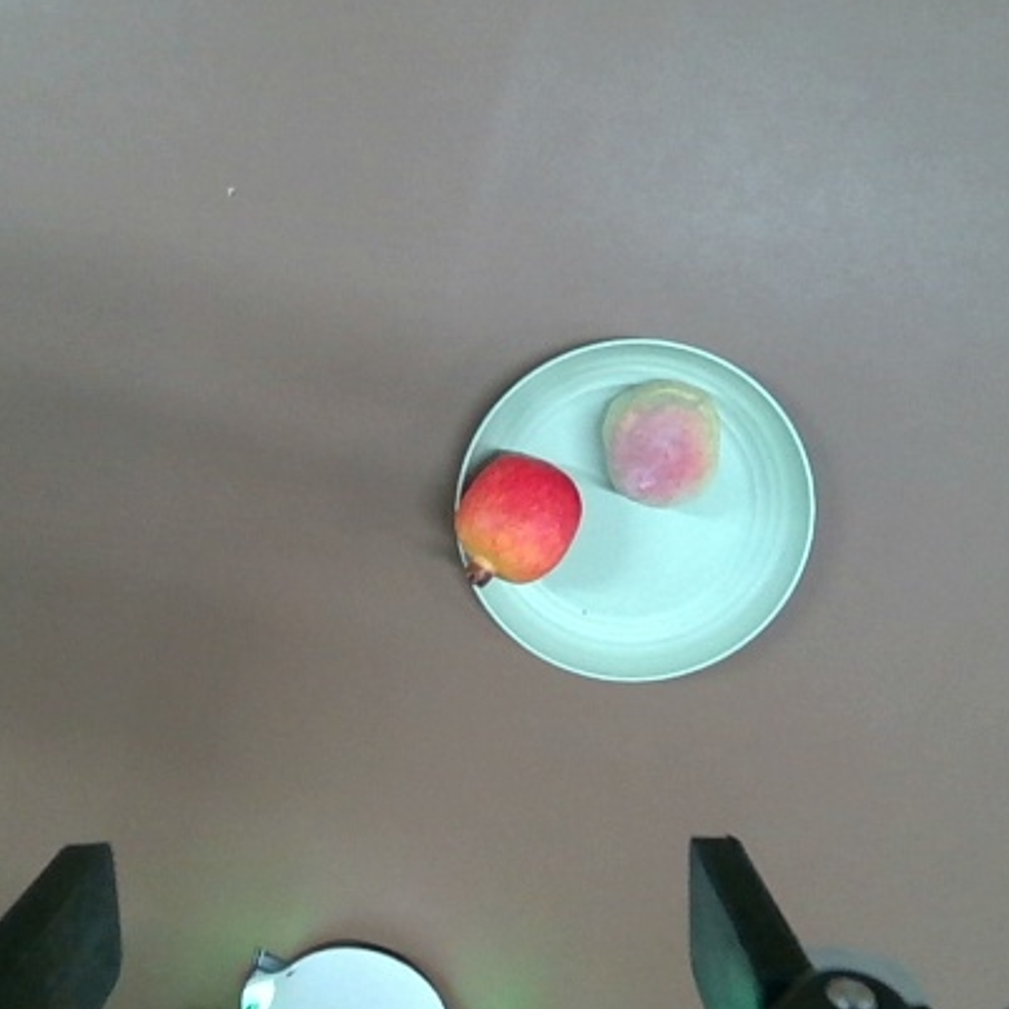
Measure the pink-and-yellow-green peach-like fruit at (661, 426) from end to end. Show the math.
True size ≈ 7.5 cm
Endpoints: (661, 380), (661, 505)
Apparent size = 505 - 380 = 125 px
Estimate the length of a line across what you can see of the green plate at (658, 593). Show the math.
True size ≈ 22.4 cm
Endpoints: (604, 341), (673, 676)
Apparent size = sqrt((673 - 604)^2 + (676 - 341)^2) = 342 px
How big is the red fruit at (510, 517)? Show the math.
True size ≈ 7.5 cm
Endpoints: (455, 523), (580, 511)
Apparent size = sqrt((580 - 455)^2 + (523 - 511)^2) = 126 px
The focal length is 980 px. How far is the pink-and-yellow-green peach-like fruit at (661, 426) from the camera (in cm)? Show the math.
Depth = focal length * true size / apparent size = 980 * 7.5 / 125 = 58.8 cm
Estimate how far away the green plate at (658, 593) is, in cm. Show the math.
Depth = focal length * true size / apparent size = 980 * 22.4 / 342 = 64.2 cm
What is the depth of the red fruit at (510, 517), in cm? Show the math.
Depth = focal length * true size / apparent size = 980 * 7.5 / 126 = 58.3 cm
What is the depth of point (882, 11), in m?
0.547
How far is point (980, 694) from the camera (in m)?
0.643
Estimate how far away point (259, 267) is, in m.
0.625
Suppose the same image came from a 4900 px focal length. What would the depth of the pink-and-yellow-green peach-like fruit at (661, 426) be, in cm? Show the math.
Depth = focal length * true size / apparent size = 4900 * 7.5 / 125 = 294.0 cm
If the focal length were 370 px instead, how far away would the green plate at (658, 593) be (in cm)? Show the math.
Depth = focal length * true size / apparent size = 370 * 22.4 / 342 = 24.2 cm
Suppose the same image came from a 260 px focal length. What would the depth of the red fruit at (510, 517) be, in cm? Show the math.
Depth = focal length * true size / apparent size = 260 * 7.5 / 126 = 15.5 cm
